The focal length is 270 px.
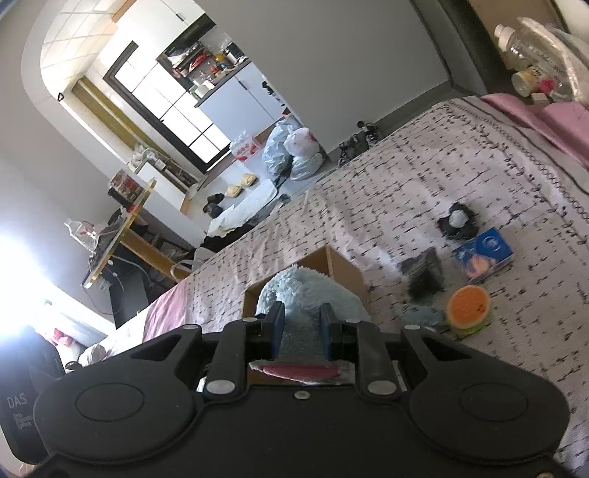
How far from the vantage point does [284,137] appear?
5.404 ft

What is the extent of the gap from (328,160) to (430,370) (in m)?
1.61

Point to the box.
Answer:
[342, 268]

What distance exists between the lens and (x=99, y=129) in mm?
2381

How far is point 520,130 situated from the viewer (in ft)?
1.08

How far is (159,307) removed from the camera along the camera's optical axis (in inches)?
32.02

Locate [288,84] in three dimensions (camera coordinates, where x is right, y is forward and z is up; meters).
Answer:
(-0.072, 1.263, 0.828)

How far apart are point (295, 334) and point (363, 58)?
1510 millimetres

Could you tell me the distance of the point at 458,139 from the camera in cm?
41.5

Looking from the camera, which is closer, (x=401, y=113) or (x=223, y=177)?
(x=401, y=113)

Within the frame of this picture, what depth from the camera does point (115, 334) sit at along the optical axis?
987 mm

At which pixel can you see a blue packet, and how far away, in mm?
[482, 254], 285 mm

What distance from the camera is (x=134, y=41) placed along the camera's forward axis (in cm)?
187.7

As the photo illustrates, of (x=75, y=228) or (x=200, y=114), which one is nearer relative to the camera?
(x=75, y=228)

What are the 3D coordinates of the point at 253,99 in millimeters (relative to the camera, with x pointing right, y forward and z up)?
(-472, 2338, 1365)

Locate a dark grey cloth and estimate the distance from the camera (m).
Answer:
(423, 275), 0.310 m

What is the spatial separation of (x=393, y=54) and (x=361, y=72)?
216 mm

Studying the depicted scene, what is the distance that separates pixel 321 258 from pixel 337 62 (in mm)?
1292

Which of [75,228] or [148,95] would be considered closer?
[75,228]

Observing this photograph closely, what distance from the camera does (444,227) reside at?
35.5 cm
